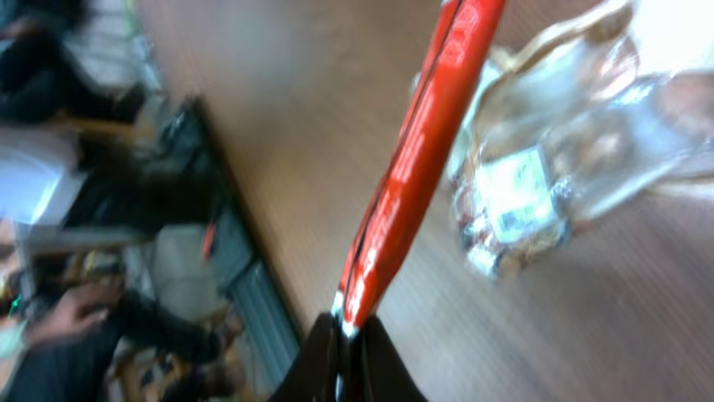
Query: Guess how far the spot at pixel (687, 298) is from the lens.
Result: about 188 millimeters
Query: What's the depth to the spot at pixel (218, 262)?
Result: about 417 millimeters
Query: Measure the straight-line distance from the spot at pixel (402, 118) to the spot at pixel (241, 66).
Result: about 236 millimeters
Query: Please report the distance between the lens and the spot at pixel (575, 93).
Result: about 210 millimeters
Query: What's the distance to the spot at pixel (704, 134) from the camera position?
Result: about 184 millimeters
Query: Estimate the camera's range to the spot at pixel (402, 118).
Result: about 293 millimeters
